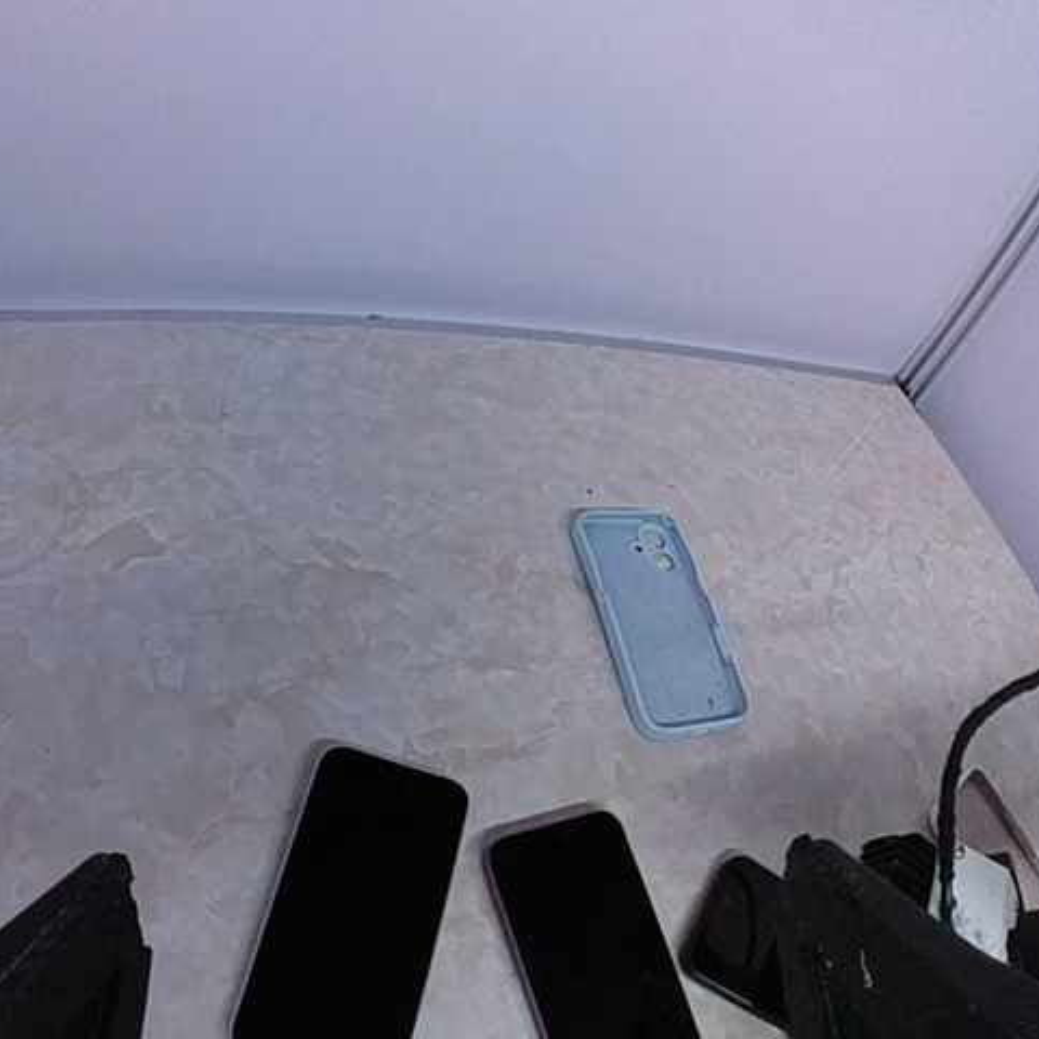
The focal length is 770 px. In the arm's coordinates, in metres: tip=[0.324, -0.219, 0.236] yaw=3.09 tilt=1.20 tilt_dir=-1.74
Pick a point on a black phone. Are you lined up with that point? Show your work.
Black phone: at (340, 968)
Going straight down, the gripper lands at: (297, 1011)
Gap right in the picture: about 0.016 m
Gap up in the picture: about 0.020 m
Picture right, in the arm's axes = (cos(yaw), sin(yaw)) = (cos(3.09), sin(3.09)) = (-0.999, 0.052)
Picture up, in the arm's axes = (-sin(yaw), cos(yaw)) = (-0.052, -0.999)
Move = gap right * picture right + gap up * picture up = 0.016 * (-0.999, 0.052) + 0.020 * (-0.052, -0.999) = (-0.017, -0.019) m
New position = tip + move = (0.324, -0.219) + (-0.017, -0.019) = (0.307, -0.238) m
Length of the move = sqrt((-0.017)^2 + (-0.019)^2) = 0.025 m
Lined up (within 0.02 m)? 0.025 >= 0.02, so no
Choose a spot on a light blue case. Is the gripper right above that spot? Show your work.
Light blue case: at (676, 669)
Going straight down, the gripper lands at: (297, 1011)
Gap right in the picture: about 0.197 m
Gap up in the picture: about 0.187 m
Picture right, in the arm's axes = (cos(yaw), sin(yaw)) = (cos(3.09), sin(3.09)) = (-0.999, 0.052)
Picture up, in the arm's axes = (-sin(yaw), cos(yaw)) = (-0.052, -0.999)
Move = gap right * picture right + gap up * picture up = 0.197 * (-0.999, 0.052) + 0.187 * (-0.052, -0.999) = (-0.207, -0.177) m
New position = tip + move = (0.324, -0.219) + (-0.207, -0.177) = (0.117, -0.396) m
Length of the move = sqrt((-0.207)^2 + (-0.177)^2) = 0.272 m
Lined up (within 0.02 m)? 0.272 >= 0.02, so no
